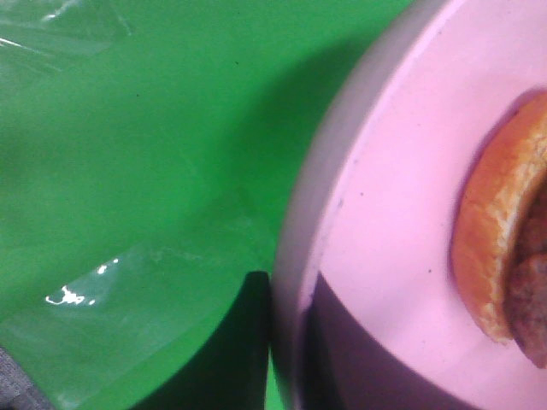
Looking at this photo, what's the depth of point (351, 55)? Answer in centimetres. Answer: 23.4 centimeters
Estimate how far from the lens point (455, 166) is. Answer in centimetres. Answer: 15.7 centimeters
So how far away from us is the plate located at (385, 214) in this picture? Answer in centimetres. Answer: 14.1 centimeters
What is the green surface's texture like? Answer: The green surface looks smooth and shiny, like plastic, with bright glare spots.
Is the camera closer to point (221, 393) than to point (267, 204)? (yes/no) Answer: yes
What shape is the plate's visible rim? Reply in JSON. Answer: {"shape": "curved"}
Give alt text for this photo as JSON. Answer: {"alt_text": "Close-up of a pink plate holding an orange-brown bun-like item with a reddish-brown piece, beside a shiny green surface"}
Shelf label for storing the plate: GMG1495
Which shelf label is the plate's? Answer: The plate's shelf label is GMG1495.
